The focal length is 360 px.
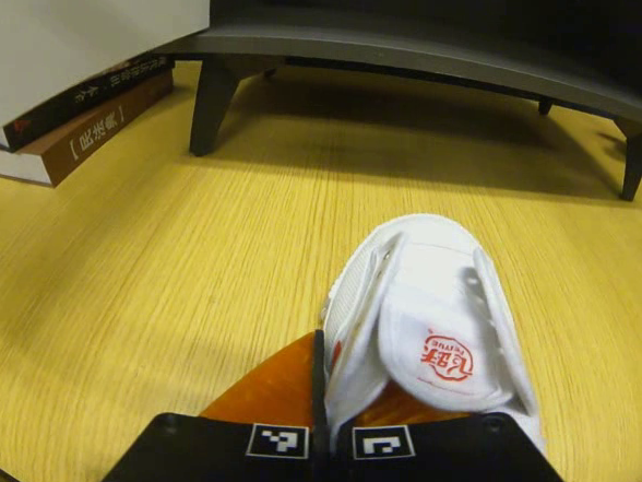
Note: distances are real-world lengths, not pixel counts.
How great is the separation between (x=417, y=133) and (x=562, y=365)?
298mm

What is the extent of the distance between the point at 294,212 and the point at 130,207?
5.09 inches

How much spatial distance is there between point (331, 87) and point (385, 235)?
1.166ft

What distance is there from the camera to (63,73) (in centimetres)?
9.8

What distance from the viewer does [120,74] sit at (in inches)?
11.59

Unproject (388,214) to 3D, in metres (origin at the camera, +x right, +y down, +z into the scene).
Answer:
(0.050, -0.022, 0.256)

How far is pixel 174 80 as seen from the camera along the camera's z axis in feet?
1.455

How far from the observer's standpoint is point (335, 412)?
3.69 inches

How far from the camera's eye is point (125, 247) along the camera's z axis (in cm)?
21.4

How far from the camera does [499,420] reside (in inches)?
2.80

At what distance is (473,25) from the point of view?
382mm

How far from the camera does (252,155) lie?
0.301m

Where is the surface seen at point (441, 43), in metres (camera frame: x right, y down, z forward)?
(0.100, -0.184, 0.233)

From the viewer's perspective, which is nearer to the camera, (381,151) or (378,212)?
(378,212)

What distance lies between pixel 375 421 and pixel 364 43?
239 mm

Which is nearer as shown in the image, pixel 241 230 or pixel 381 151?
pixel 241 230

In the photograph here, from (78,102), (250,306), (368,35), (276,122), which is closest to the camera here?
(250,306)

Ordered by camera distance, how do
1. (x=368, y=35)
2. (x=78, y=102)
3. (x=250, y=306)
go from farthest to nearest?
(x=78, y=102) > (x=368, y=35) > (x=250, y=306)

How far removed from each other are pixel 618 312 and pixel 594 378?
0.238ft

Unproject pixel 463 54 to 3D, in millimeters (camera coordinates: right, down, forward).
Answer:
(107, -156, 210)

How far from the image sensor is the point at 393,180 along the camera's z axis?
28.7cm

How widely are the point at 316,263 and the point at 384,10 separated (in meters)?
0.425

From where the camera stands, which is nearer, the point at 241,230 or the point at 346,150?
the point at 241,230
